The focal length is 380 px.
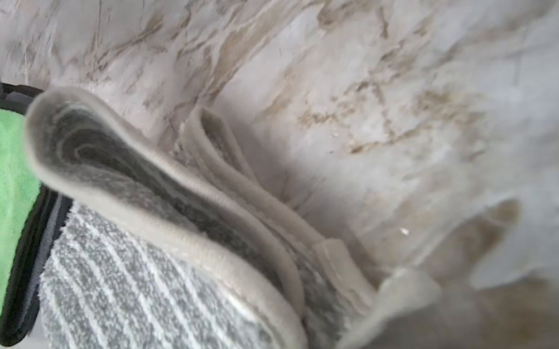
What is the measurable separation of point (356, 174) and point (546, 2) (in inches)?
2.29

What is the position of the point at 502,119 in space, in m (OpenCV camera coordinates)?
(0.053, -0.012, 0.097)

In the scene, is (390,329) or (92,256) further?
(92,256)

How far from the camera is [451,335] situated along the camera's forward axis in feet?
0.308

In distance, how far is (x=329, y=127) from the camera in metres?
0.127

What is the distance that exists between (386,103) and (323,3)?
0.046 metres

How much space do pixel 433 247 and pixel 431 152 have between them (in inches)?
0.94

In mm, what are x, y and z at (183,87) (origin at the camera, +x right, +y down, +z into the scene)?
(-48, -39, 185)

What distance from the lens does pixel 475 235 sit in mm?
95

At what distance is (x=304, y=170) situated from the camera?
0.130 metres

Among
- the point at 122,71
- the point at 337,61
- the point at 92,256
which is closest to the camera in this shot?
the point at 337,61

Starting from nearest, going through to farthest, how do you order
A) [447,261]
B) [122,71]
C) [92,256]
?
[447,261]
[92,256]
[122,71]

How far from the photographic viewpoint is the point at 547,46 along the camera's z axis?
9.4 cm

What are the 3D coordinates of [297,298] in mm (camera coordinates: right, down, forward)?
(5, 36, 114)

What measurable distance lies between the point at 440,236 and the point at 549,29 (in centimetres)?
5.1

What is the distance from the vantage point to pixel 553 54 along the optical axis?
0.093 metres

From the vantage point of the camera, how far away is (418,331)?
0.099m

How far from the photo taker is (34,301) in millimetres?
255

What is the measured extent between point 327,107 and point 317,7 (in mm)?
36

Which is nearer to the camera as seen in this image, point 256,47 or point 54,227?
point 256,47

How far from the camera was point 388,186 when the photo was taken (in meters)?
0.111

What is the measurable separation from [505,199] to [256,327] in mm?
72

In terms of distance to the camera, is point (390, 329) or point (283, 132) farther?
point (283, 132)
